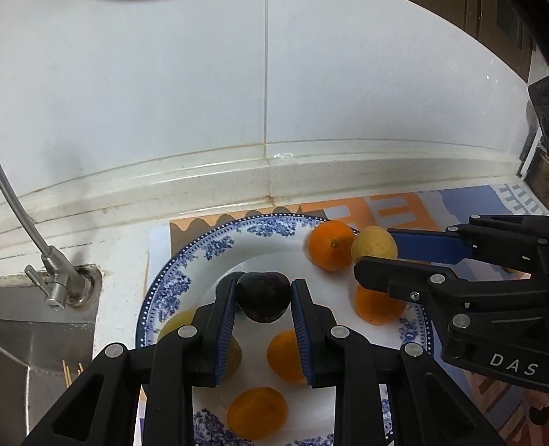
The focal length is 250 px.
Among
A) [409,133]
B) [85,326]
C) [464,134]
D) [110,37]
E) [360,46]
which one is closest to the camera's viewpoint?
[110,37]

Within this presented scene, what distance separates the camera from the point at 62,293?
0.149 meters

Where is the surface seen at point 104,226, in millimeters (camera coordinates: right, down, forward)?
(-193, 4, 233)

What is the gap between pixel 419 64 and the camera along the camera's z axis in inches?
8.31

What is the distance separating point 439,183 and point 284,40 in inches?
12.10

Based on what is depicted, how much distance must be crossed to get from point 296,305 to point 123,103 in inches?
8.50

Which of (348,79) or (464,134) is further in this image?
(464,134)

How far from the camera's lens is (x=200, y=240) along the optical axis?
0.210 m

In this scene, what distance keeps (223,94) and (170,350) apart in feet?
0.677

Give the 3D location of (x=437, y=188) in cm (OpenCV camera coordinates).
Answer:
(24.9, -5.3, 31.5)

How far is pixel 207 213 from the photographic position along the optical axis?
25.1 cm

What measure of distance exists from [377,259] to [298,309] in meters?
0.051

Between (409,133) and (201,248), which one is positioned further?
(409,133)

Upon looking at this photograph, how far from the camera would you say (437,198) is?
293 mm

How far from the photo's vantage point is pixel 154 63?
6.25 inches

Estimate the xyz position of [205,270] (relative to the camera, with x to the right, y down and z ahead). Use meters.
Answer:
(-0.056, 0.039, 0.193)

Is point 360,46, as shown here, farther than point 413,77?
No

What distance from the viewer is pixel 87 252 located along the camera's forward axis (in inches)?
8.17

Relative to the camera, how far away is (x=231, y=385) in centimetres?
13.2

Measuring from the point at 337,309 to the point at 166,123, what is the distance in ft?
0.720

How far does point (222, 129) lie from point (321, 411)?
0.808 feet

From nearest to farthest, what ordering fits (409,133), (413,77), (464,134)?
(413,77), (409,133), (464,134)

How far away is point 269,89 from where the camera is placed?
20.6cm
